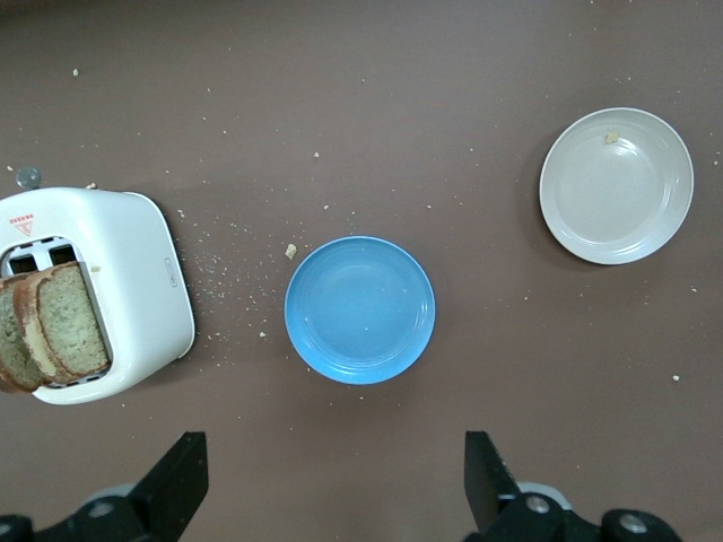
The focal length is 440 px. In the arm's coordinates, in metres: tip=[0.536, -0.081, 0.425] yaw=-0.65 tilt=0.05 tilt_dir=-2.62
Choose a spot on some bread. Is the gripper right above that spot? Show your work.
Bread: pixel (20, 375)
Where the gripper would land: (364, 278)
Error right in the image ≈ -0.307 m
Error up in the image ≈ -0.052 m
Image right, in the arm's axes = (cos(yaw), sin(yaw)) = (cos(-0.65), sin(-0.65)) = (0.796, -0.605)
Image up, in the arm's axes = (-sin(yaw), cos(yaw)) = (0.605, 0.796)
Move = error right × image right + error up × image up = -0.307 × (0.796, -0.605) + (-0.052) × (0.605, 0.796) = (-0.276, 0.144) m
Target = tip + move = (0.536, -0.081) + (-0.276, 0.144) = (0.260, 0.063) m
Distance to move = √((-0.276)² + 0.144²) = 0.311 m
Lined up (within 0.02 m)? 0.311 ≥ 0.02, so no
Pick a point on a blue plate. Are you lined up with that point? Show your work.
Blue plate: pixel (359, 298)
Where the gripper would land: (364, 278)
Error right in the image ≈ -0.007 m
Error up in the image ≈ -0.027 m
Image right, in the arm's axes = (cos(yaw), sin(yaw)) = (cos(-0.65), sin(-0.65)) = (0.796, -0.605)
Image up, in the arm's axes = (-sin(yaw), cos(yaw)) = (0.605, 0.796)
Move = error right × image right + error up × image up = -0.007 × (0.796, -0.605) + (-0.027) × (0.605, 0.796) = (-0.022, -0.017) m
Target = tip + move = (0.536, -0.081) + (-0.022, -0.017) = (0.514, -0.098) m
Distance to move = √((-0.022)² + (-0.017)²) = 0.028 m
Lined up (within 0.02 m)? 0.028 ≥ 0.02, so no
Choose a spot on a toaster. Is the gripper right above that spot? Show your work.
Toaster: pixel (116, 234)
Where the gripper would land: (364, 278)
Error right in the image ≈ -0.255 m
Error up in the image ≈ 0.070 m
Image right, in the arm's axes = (cos(yaw), sin(yaw)) = (cos(-0.65), sin(-0.65)) = (0.796, -0.605)
Image up, in the arm's axes = (-sin(yaw), cos(yaw)) = (0.605, 0.796)
Move = error right × image right + error up × image up = -0.255 × (0.796, -0.605) + 0.070 × (0.605, 0.796) = (-0.161, 0.210) m
Target = tip + move = (0.536, -0.081) + (-0.161, 0.210) = (0.375, 0.129) m
Distance to move = √((-0.161)² + 0.210²) = 0.265 m
Lined up (within 0.02 m)? 0.265 ≥ 0.02, so no
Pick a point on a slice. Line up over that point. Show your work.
Slice: pixel (53, 309)
Where the gripper would land: (364, 278)
Error right in the image ≈ -0.278 m
Error up in the image ≈ 0.005 m (as if seen from straight overhead; perspective puts the point's pixel below the landing spot)
Image right, in the arm's axes = (cos(yaw), sin(yaw)) = (cos(-0.65), sin(-0.65)) = (0.796, -0.605)
Image up, in the arm's axes = (-sin(yaw), cos(yaw)) = (0.605, 0.796)
Move = error right × image right + error up × image up = -0.278 × (0.796, -0.605) + 0.005 × (0.605, 0.796) = (-0.218, 0.172) m
Target = tip + move = (0.536, -0.081) + (-0.218, 0.172) = (0.318, 0.091) m
Distance to move = √((-0.218)² + 0.172²) = 0.278 m
Lined up to begin with (within 0.02 m)? 0.278 ≥ 0.02, so no
